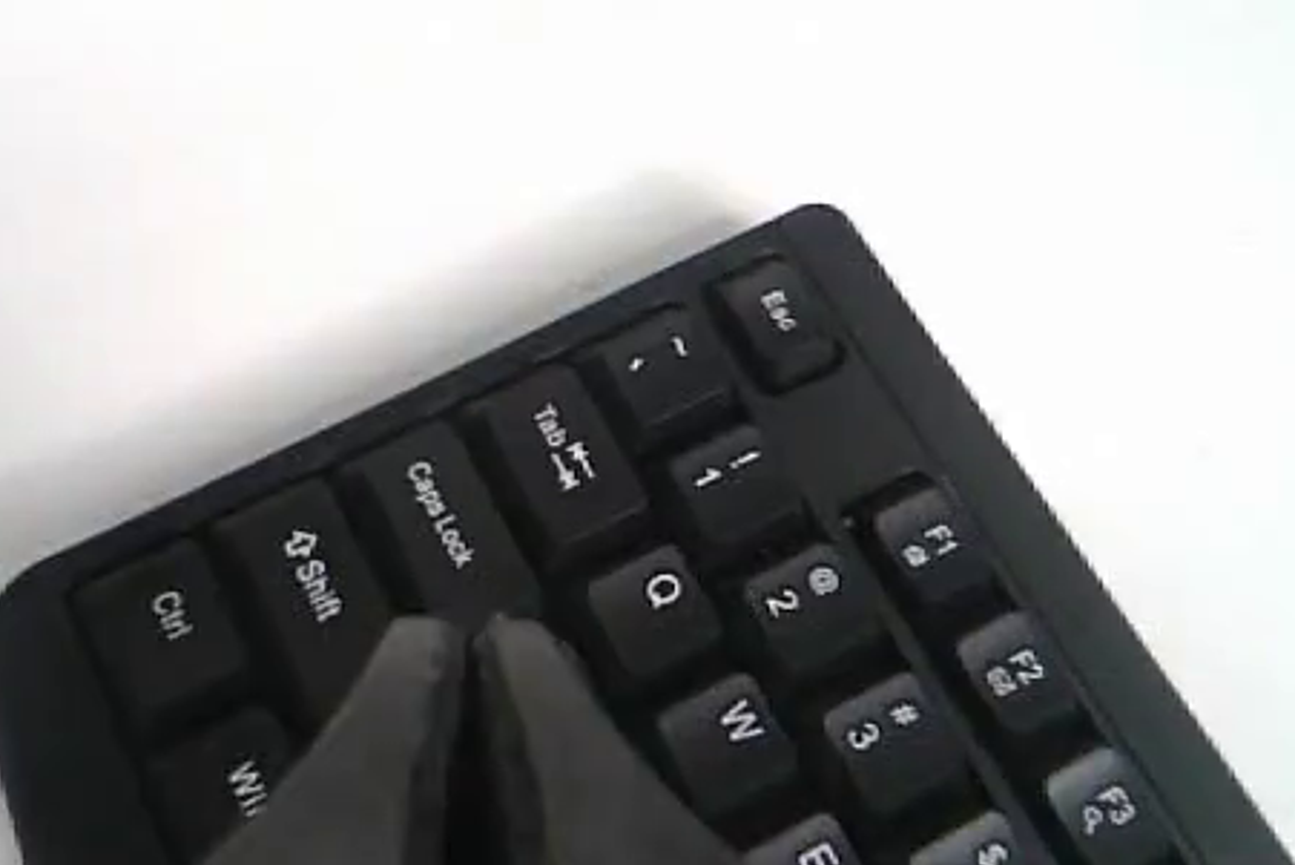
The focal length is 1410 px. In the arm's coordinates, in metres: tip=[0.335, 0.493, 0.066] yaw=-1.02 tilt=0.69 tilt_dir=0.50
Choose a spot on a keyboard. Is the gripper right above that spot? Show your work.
Keyboard: pixel (727, 472)
Where the gripper would land: (419, 833)
Error right in the image ≈ 0.039 m
Error up in the image ≈ 0.046 m
Image right, in the arm's axes = (cos(yaw), sin(yaw)) = (cos(-1.02), sin(-1.02)) = (0.523, -0.852)
Image up, in the arm's axes = (-sin(yaw), cos(yaw)) = (0.852, 0.523)
Move = error right × image right + error up × image up = 0.039 × (0.523, -0.852) + 0.046 × (0.852, 0.523) = (0.060, -0.009) m
Target = tip + move = (0.335, 0.493) + (0.060, -0.009) = (0.395, 0.484) m
Length of the move = √(0.060² + (-0.009)²) = 0.061 m
Lined up (within 0.02 m)? 0.061 ≥ 0.02, so no
